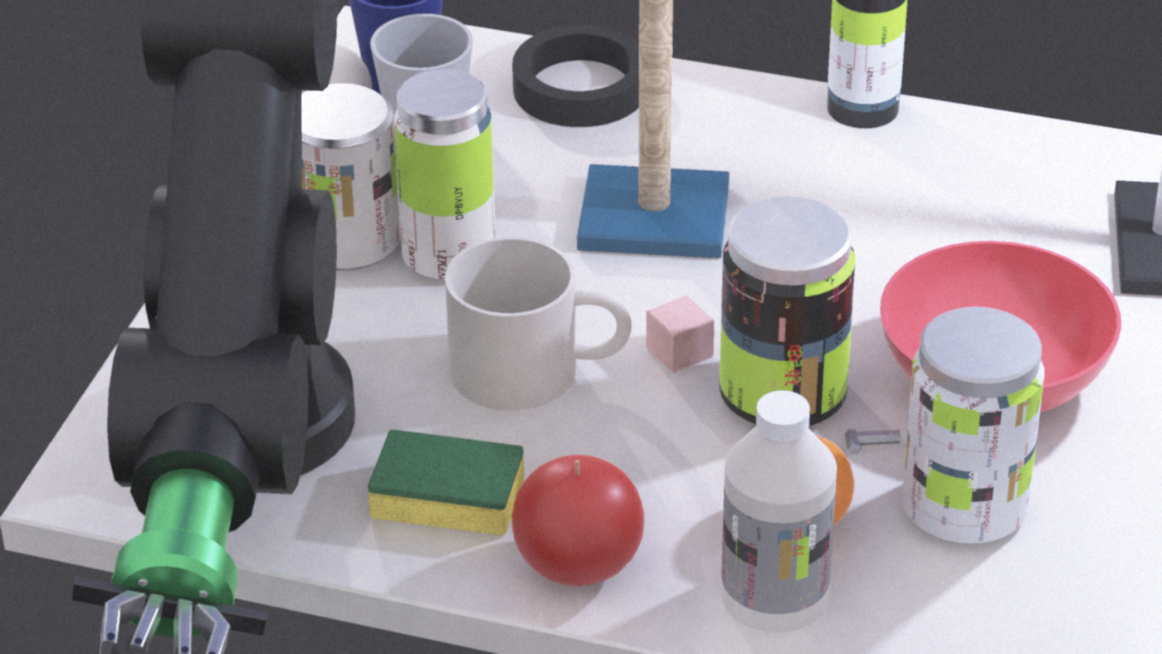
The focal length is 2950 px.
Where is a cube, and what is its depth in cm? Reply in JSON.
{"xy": [680, 334], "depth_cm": 192.0}
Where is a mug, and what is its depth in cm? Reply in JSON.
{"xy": [522, 342], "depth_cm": 187.5}
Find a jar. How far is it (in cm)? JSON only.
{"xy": [787, 306], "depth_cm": 182.2}
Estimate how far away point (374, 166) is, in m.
1.98
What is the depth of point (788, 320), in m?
1.83
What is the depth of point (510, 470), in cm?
182.3
